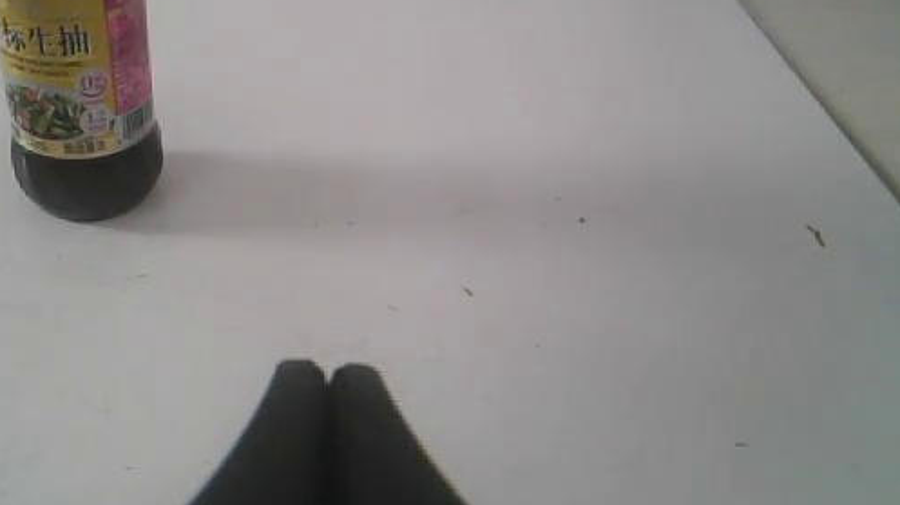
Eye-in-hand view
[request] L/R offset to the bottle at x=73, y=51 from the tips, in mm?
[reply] I need to move sideways to line up with the bottle at x=73, y=51, and the move is 94 mm left.
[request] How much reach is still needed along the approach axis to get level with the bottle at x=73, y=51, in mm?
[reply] Ignoring sideways offset, the bottle at x=73, y=51 is ahead of the fingertips along the gripper's axis by 240 mm.
